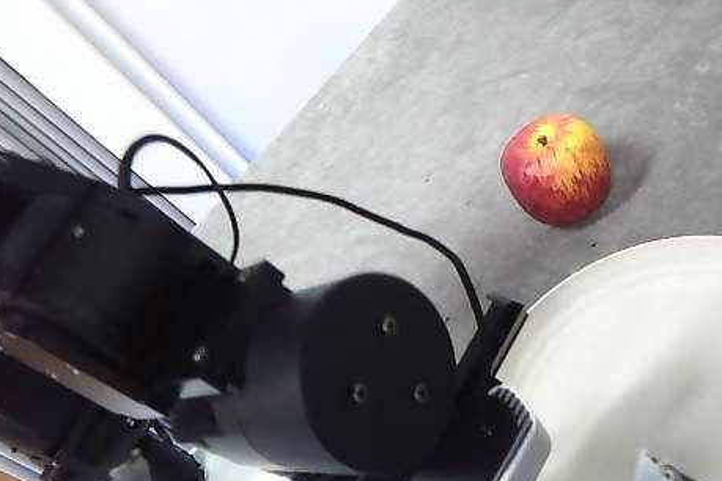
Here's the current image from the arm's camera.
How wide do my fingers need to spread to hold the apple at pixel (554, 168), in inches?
2.7in
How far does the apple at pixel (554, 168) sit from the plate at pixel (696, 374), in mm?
168mm
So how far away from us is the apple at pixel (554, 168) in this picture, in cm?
47.9cm
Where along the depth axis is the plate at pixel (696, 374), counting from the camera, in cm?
39.9cm
